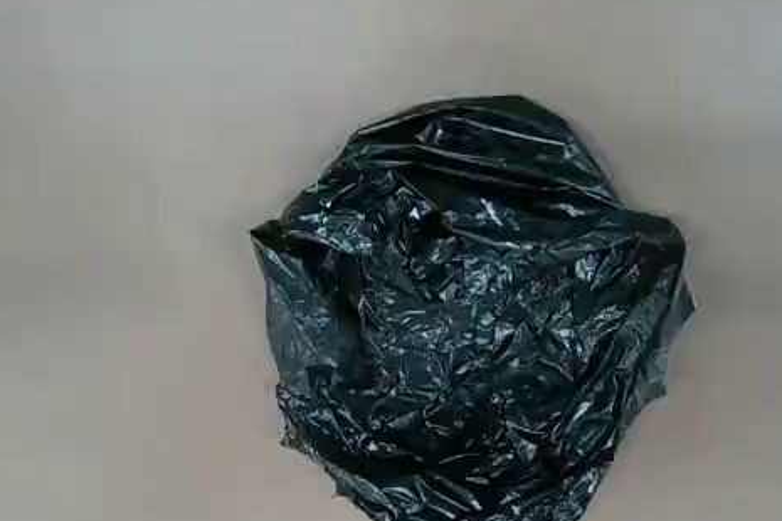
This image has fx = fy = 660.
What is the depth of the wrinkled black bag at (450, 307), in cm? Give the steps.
Real size ≈ 32.2 cm
Opposite edges: (317, 181), (610, 459)
Size in the image = √((610 - 317)² + (459 - 181)²) = 404 px
Depth = focal length × real size / size in the image = 660 × 32.2 / 404 = 52.6 cm
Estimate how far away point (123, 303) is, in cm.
55.7
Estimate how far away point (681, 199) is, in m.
0.512
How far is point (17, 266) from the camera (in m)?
0.547
